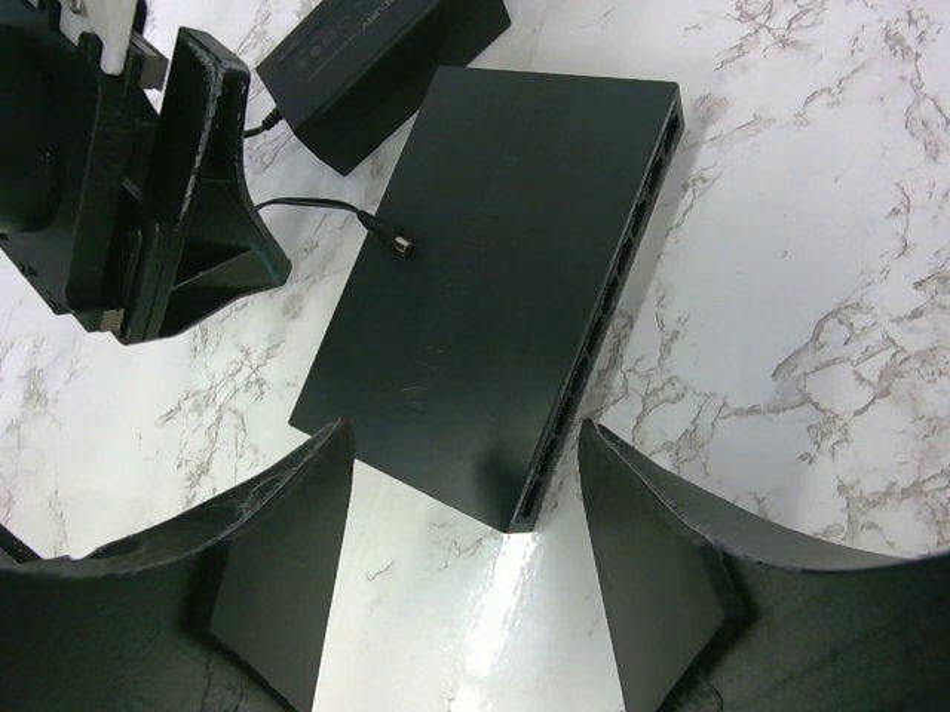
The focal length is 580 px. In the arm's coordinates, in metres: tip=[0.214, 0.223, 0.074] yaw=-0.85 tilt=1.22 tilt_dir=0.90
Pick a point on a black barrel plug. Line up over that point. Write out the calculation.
Black barrel plug: at (389, 238)
Spot straight below the gripper: (519, 458)
Offset right in the picture ≈ -0.047 m
Offset up in the picture ≈ 0.085 m
Picture right, in the arm's axes = (cos(yaw), sin(yaw)) = (cos(-0.85), sin(-0.85)) = (0.660, -0.751)
Picture up, in the arm's axes = (-sin(yaw), cos(yaw)) = (0.751, 0.660)
Move = offset right · picture right + offset up · picture up = -0.047 · (0.660, -0.751) + 0.085 · (0.751, 0.660) = (0.033, 0.091) m
Target = tip + move = (0.214, 0.223) + (0.033, 0.091) = (0.247, 0.314) m
Length of the move = √(0.033² + 0.091²) = 0.097 m
Lined up already (within 0.02 m)? 0.097 ≥ 0.02, so no
